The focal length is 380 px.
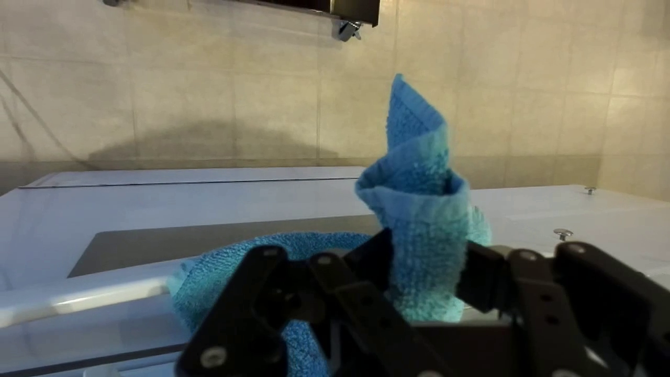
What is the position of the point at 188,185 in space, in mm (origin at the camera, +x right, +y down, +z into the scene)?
(-297, -12, 765)

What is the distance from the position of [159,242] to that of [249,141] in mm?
619

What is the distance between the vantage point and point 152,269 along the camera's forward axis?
265 mm

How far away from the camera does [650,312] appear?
0.313 feet

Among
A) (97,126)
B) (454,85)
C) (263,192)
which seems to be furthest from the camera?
(454,85)

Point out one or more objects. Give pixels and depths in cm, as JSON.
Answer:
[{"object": "handle", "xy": [79, 298], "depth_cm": 24.1}]

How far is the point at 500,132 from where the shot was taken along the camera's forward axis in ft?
4.198

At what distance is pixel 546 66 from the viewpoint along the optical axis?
1.293 metres

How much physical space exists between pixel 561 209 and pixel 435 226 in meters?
0.943

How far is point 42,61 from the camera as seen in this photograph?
2.813 ft

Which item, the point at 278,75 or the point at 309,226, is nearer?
the point at 309,226

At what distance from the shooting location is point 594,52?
1356 millimetres

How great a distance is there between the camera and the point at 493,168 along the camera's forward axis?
51.06 inches

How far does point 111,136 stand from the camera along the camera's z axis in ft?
3.062

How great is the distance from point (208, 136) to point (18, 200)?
45.9 cm

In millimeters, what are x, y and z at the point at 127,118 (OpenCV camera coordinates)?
(-512, -178, 937)

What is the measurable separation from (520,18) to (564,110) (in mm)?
368

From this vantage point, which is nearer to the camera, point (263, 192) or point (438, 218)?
point (438, 218)
